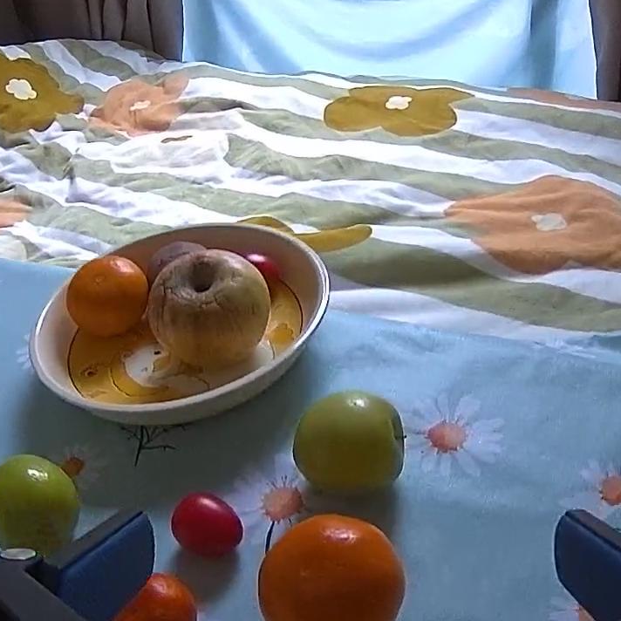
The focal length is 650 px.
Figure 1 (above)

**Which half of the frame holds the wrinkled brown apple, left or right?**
left

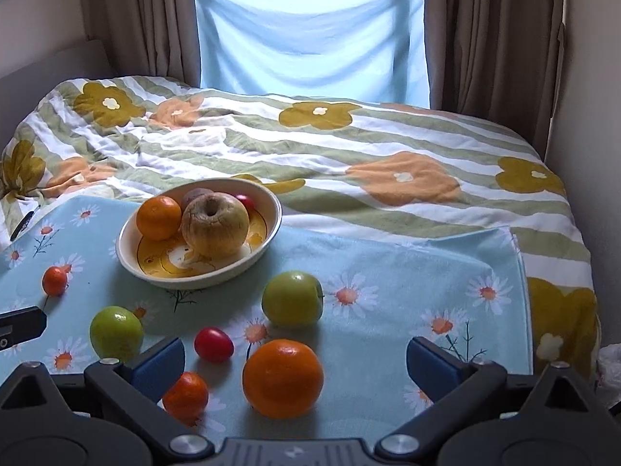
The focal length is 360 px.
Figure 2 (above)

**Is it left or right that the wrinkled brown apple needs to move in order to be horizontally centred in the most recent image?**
right

